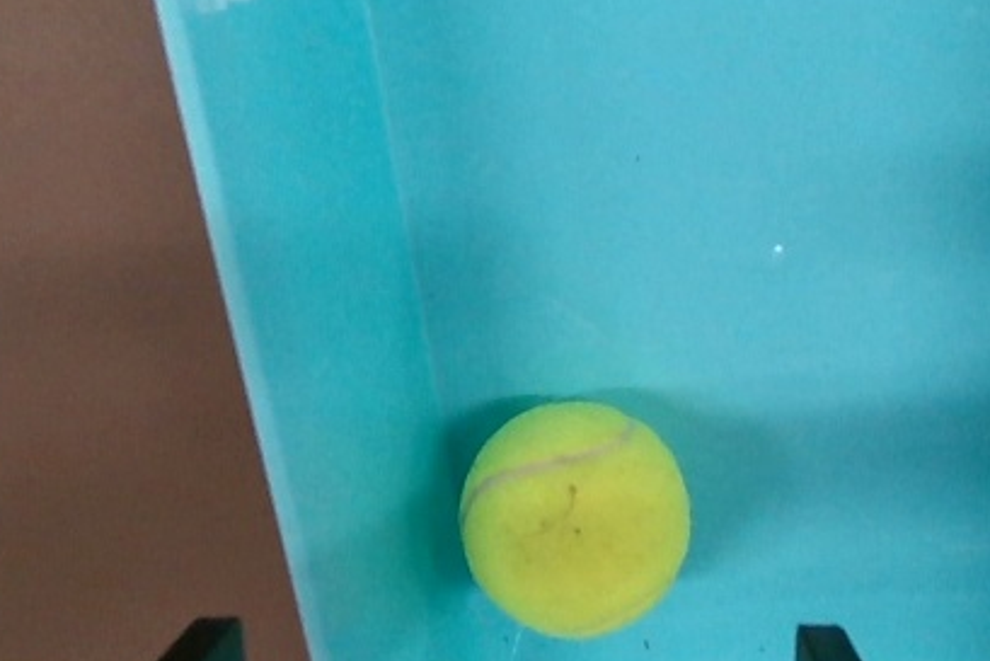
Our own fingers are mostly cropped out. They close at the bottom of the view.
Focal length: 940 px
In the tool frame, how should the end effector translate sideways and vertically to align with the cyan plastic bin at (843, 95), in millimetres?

right: 84 mm / up: 106 mm

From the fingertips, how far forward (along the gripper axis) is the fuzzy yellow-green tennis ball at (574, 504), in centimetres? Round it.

8 cm

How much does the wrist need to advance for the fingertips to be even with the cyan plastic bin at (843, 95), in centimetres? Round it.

11 cm

